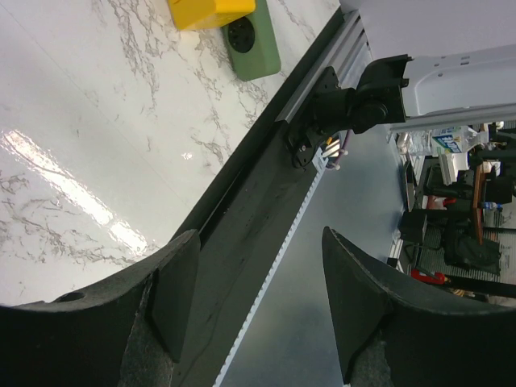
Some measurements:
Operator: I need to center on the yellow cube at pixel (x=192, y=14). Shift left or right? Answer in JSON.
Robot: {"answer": "left"}
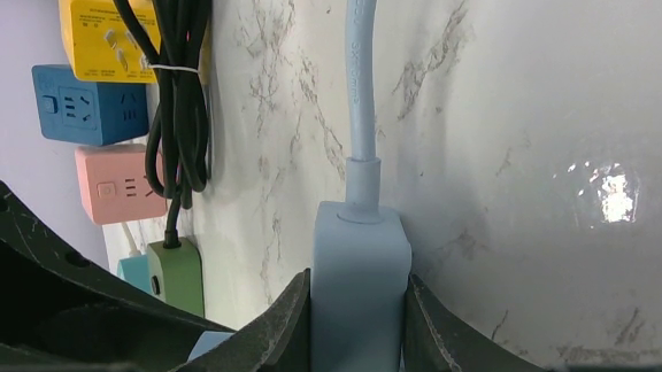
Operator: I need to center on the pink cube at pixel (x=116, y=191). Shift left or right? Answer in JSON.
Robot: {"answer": "left"}
